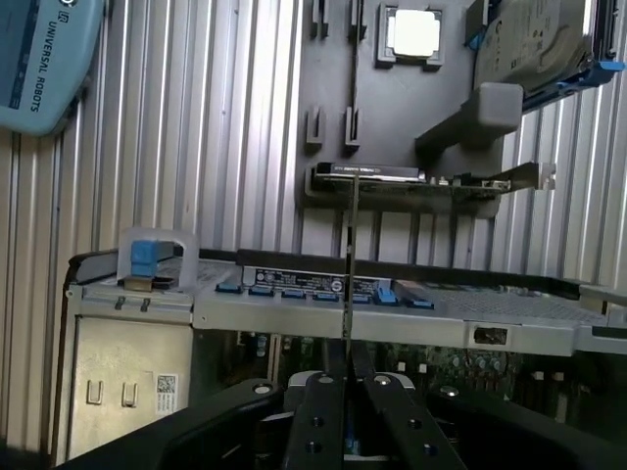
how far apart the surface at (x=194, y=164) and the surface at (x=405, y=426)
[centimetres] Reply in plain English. The distance of the surface at (x=194, y=164) from the surface at (x=405, y=426) is about 34.4cm.
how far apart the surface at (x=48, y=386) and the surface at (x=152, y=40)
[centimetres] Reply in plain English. The distance of the surface at (x=48, y=386) from the surface at (x=152, y=40) is about 35.7cm.
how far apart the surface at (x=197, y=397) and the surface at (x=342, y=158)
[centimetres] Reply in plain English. The distance of the surface at (x=197, y=397) from the surface at (x=342, y=158) is about 24.6cm.
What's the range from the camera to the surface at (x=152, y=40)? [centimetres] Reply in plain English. The camera is separated from the surface at (x=152, y=40) by 37.2cm.
